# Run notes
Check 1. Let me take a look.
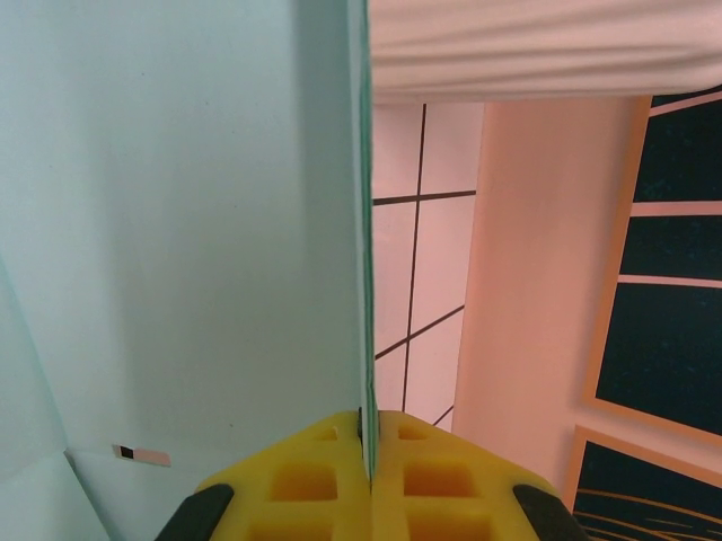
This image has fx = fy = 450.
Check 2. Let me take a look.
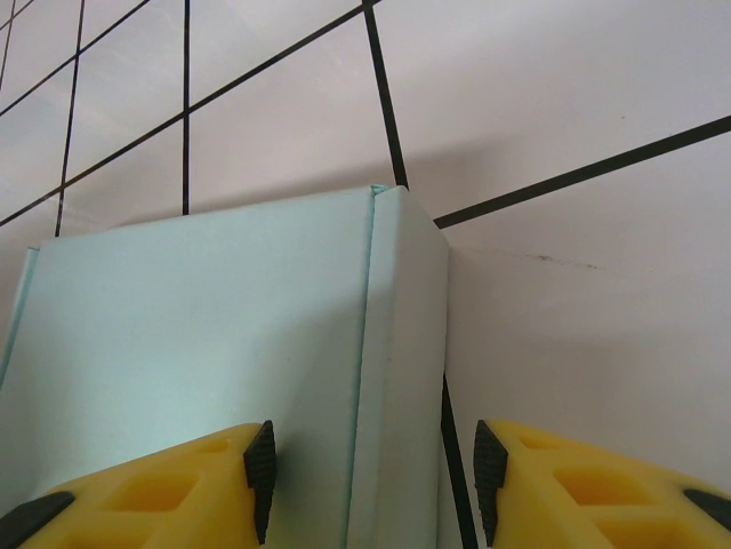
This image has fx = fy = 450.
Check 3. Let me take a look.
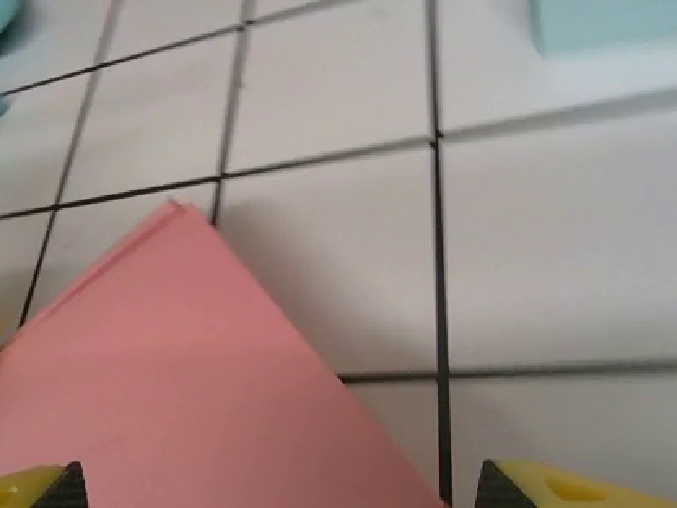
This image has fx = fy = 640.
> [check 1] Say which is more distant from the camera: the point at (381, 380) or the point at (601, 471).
point at (601, 471)
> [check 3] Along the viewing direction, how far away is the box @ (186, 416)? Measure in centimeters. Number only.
19.6
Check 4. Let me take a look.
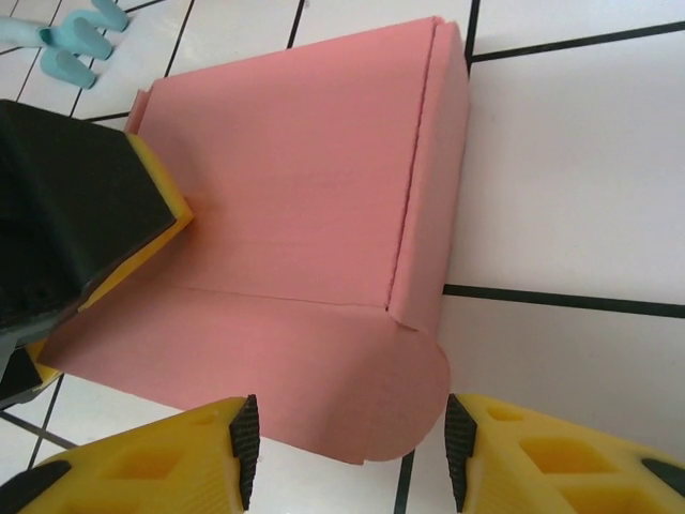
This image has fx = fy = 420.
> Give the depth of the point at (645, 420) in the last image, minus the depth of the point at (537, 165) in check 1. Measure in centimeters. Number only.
-25.8
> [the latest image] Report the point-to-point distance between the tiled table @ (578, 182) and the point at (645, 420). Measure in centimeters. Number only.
7.6
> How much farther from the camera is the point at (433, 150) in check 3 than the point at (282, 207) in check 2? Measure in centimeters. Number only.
15.5
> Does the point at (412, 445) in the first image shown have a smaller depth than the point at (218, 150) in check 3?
yes
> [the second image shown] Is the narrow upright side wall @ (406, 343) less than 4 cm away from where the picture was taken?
no
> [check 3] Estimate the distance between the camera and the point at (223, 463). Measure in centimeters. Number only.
18.6
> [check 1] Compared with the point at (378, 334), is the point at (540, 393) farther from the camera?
yes
